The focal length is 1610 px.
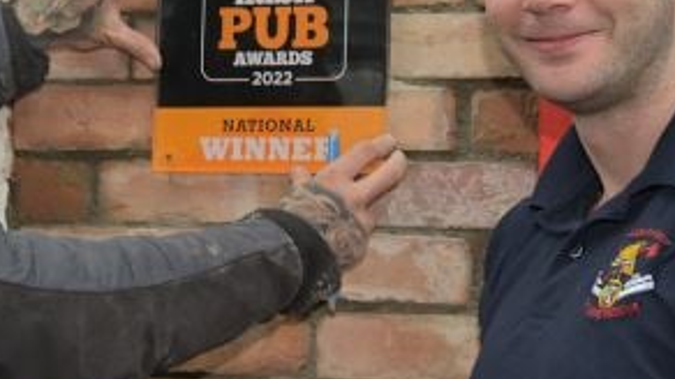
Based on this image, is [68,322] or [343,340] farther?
[343,340]

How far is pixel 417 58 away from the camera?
201cm

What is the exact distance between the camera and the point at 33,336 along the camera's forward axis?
5.14 ft

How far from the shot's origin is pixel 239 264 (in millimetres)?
1670

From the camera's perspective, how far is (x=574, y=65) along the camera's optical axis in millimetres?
1492

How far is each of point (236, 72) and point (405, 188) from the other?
0.26 metres

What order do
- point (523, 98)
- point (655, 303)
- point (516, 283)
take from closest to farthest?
point (655, 303) < point (516, 283) < point (523, 98)

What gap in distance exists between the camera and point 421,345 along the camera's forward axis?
6.57 ft

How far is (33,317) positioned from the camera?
1.57 meters

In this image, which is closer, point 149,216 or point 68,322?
point 68,322

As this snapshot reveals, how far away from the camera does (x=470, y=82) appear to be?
6.51ft

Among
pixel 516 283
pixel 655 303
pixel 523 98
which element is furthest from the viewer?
pixel 523 98

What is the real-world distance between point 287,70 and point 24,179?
0.40 metres

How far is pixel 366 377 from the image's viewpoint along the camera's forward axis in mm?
2024

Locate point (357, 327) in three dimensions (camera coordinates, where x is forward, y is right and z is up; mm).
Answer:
(2026, 24, -173)

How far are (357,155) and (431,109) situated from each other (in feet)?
0.51

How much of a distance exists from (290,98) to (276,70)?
4 centimetres

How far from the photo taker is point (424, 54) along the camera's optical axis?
2.00 meters

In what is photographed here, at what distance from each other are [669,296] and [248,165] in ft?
2.66

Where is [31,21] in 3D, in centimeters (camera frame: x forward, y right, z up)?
(205, -39, 22)

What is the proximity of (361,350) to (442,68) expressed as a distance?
37 cm

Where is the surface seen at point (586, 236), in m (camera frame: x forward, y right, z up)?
(1.52, 0.23, -0.04)
